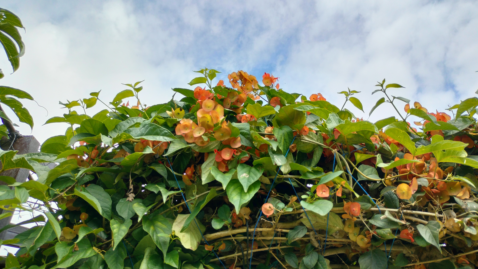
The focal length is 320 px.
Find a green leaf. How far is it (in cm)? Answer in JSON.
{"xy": [151, 132], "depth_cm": 46.5}
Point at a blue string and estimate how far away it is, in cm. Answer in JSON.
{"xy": [266, 200], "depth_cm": 45.3}
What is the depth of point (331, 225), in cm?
42.7
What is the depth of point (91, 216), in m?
0.501
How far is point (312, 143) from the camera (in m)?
0.460
